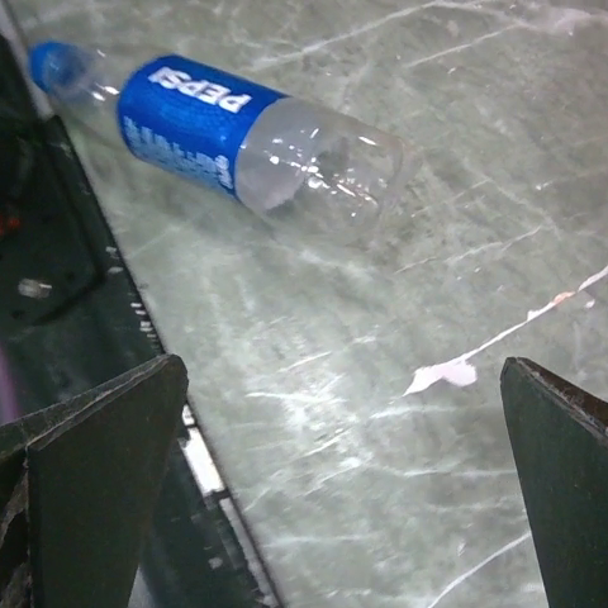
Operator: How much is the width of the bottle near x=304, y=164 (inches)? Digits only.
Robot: 2.0
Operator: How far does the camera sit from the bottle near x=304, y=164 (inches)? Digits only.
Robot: 9.5
